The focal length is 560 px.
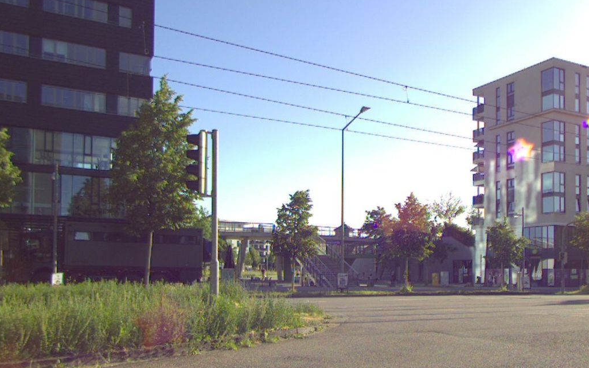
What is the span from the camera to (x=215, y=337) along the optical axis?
909 centimetres

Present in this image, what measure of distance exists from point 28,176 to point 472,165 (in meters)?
56.7

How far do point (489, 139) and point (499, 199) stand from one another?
7.80m

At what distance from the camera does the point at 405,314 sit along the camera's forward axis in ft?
45.1

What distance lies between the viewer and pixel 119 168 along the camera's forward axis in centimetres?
2926

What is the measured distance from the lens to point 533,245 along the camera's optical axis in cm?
6513

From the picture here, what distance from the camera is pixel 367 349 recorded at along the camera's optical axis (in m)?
8.64

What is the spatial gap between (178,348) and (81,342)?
142 centimetres

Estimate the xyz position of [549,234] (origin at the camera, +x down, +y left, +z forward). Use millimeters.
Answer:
(5574, -29354, 63958)

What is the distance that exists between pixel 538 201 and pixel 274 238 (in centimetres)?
4288

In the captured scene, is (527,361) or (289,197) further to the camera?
(289,197)

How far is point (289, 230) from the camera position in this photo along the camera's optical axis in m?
34.7

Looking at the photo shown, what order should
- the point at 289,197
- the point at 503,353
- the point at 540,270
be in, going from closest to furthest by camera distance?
the point at 503,353 < the point at 289,197 < the point at 540,270

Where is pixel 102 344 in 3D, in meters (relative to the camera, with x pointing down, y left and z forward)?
(2.17, 2.70, 7.83)

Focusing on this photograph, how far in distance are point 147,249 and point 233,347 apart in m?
22.6

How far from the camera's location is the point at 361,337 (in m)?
9.90

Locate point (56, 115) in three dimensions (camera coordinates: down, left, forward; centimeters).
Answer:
(-457, 1694, 4166)

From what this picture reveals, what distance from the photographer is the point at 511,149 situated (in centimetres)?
6954

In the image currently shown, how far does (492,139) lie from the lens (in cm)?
7279

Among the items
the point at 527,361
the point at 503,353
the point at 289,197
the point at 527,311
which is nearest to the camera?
the point at 527,361

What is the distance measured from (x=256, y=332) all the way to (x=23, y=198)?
36602 mm

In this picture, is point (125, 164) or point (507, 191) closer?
point (125, 164)

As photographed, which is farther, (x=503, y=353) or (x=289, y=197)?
(x=289, y=197)
